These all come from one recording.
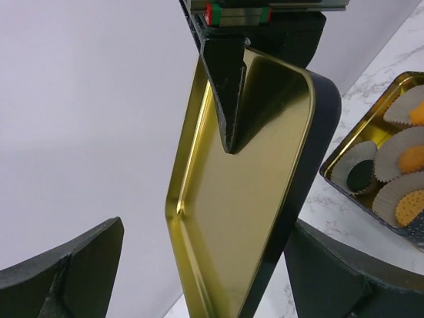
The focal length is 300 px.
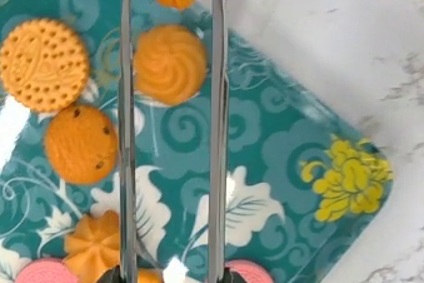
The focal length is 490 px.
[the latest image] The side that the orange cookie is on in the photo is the left.
